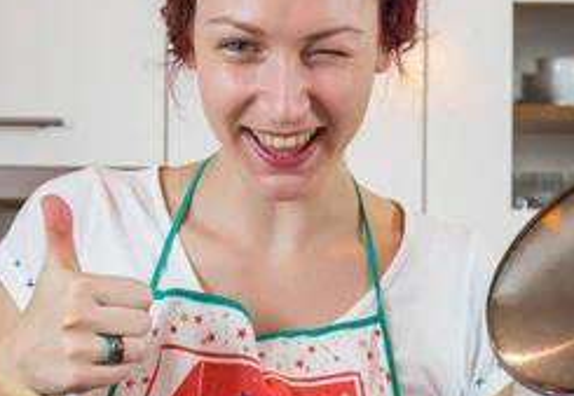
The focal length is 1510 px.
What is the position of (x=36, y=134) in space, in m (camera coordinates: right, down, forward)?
(-0.34, -0.08, 2.04)

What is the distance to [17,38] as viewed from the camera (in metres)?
2.04

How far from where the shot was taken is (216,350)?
54.2 inches

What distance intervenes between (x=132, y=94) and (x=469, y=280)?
0.72 meters

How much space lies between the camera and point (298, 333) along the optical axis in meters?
1.40

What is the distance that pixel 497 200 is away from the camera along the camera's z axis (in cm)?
206

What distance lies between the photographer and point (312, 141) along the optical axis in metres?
1.30

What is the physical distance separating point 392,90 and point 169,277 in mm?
722

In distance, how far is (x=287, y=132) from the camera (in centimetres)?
128

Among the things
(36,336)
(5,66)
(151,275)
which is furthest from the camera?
(5,66)

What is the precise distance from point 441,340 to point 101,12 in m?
0.81

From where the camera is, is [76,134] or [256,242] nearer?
[256,242]

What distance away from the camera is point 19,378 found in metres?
1.15

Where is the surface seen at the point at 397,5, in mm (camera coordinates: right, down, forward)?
(102, -177, 1404)

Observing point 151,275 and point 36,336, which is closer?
point 36,336

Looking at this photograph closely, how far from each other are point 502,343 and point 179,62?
53 cm

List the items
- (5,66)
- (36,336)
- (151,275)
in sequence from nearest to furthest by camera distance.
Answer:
(36,336) < (151,275) < (5,66)

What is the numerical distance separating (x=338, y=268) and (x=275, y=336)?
0.11 meters

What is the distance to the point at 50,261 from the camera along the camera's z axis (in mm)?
1165

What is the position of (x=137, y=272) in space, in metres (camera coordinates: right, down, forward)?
(-0.14, 0.07, 1.43)

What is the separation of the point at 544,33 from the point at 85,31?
632 millimetres

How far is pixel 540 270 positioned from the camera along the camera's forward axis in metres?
1.08

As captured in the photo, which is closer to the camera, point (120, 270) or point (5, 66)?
point (120, 270)
